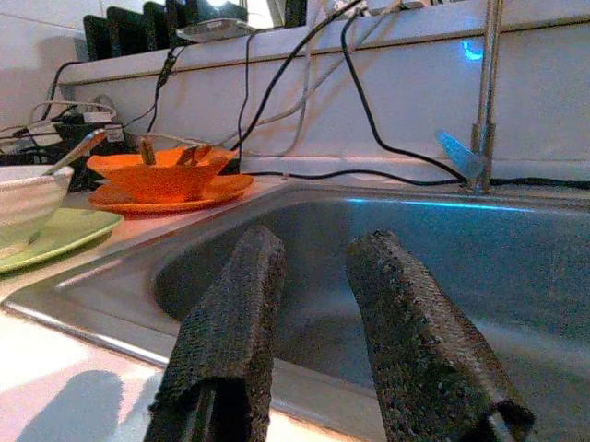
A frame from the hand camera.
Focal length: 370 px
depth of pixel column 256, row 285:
7.2 cm
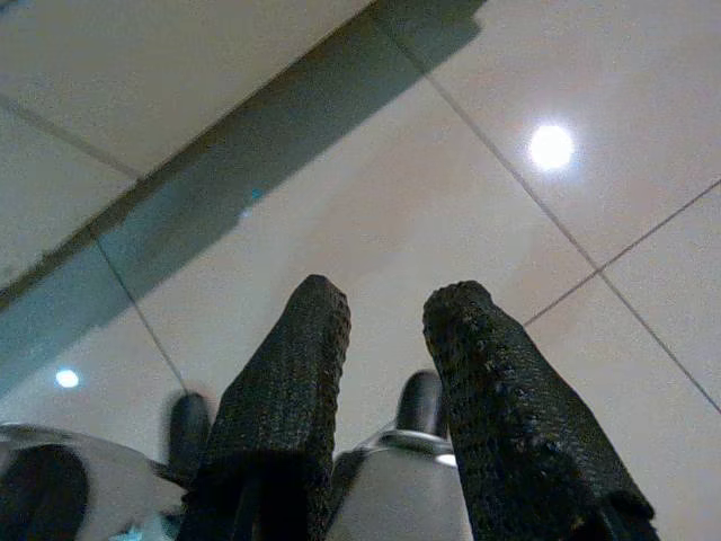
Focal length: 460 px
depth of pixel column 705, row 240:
59.8 cm
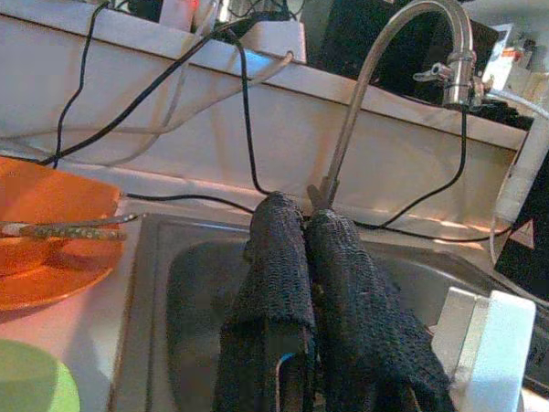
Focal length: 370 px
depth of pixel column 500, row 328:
11.3 cm
